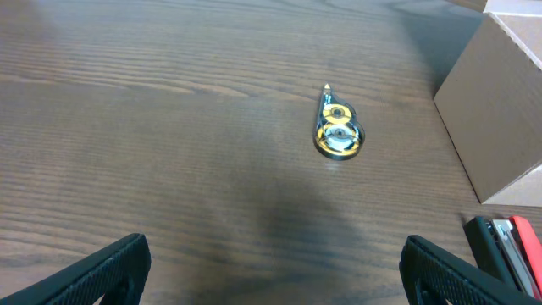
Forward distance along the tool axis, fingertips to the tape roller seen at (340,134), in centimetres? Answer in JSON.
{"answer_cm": 16.9}

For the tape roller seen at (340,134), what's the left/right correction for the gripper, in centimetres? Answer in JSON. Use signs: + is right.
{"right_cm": 6.3}

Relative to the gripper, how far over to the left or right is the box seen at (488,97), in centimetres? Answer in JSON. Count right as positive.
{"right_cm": 17.9}

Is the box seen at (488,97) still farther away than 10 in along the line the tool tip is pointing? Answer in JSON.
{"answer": false}

